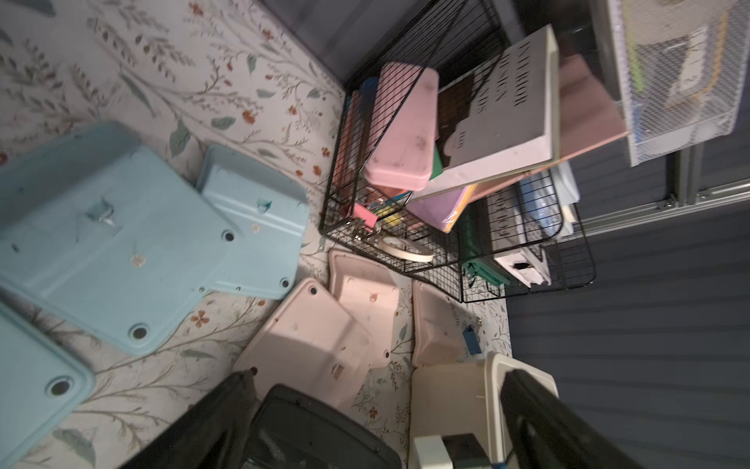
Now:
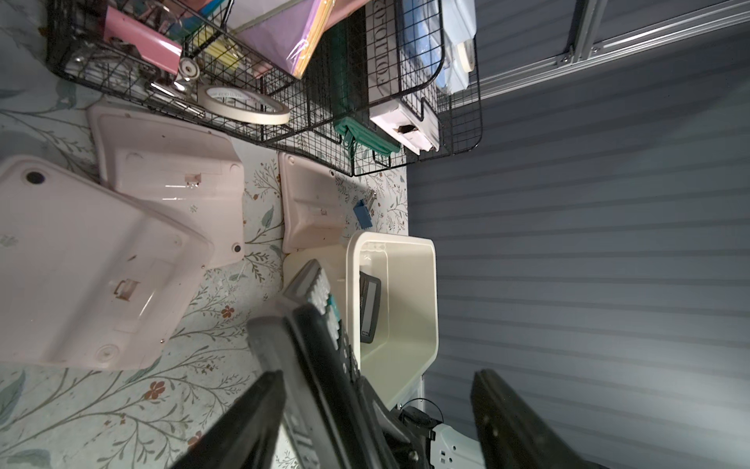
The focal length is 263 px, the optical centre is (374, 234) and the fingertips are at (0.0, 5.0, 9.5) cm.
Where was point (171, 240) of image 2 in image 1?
[363, 339]
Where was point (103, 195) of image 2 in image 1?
[335, 303]
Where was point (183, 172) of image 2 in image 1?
[370, 291]
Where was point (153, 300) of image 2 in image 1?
[348, 384]
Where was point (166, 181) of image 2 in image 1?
[361, 297]
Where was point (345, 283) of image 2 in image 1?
[485, 400]
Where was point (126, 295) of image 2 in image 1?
[336, 376]
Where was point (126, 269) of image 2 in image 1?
[339, 356]
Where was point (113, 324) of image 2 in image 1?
[327, 397]
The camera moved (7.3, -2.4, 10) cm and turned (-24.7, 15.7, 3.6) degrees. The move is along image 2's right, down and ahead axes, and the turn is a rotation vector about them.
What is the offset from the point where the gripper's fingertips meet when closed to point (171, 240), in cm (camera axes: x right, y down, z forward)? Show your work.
In image 1: (363, 339)
Lens distortion: small
Corrected for the turn = (363, 339) rotated by (24.7, -15.7, -3.6) degrees = (294, 225)
Disparity in x = 294 - 171 = 123 px
Pixels from centre = 294 - 374 = -80 px
Depth = (focal length · move right - pixels from centre · move ahead) / disparity = (263 · 7.3 - (-80) · 10) / 123 = (1919.9 - (-800)) / 123 = 2719.9 / 123 = 22.1 cm
Right of the camera = (x - centre x) · depth / focal length = (171 - 374) · 22.1 / 263 = -17.1 cm
Down from the camera = (y - centre y) · depth / focal length = (240 - 234) · 22.1 / 263 = 0.5 cm
Offset = (right, down, depth) - fingertips = (-17.1, 0.5, 22.1) - (0.0, 5.0, 9.5) = (-17.1, -4.5, 12.6) cm
Between the fingers? no
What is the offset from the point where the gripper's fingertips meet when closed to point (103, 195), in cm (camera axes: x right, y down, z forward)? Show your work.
In image 1: (335, 303)
Lens distortion: small
Corrected for the turn = (335, 303) rotated by (24.7, -15.7, -3.6) degrees = (258, 193)
Disparity in x = 258 - 103 = 155 px
Pixels from centre = 258 - 374 = -116 px
Depth = (focal length · move right - pixels from centre · move ahead) / disparity = (263 · 7.3 - (-116) · 10) / 155 = (1919.9 - (-1160)) / 155 = 3079.9 / 155 = 19.9 cm
Right of the camera ≈ -20.5 cm
Down from the camera ≈ -2.8 cm
Offset = (right, down, depth) - fingertips = (-20.5, -2.8, 19.9) - (0.0, 5.0, 9.5) = (-20.5, -7.8, 10.4) cm
Between the fingers? no
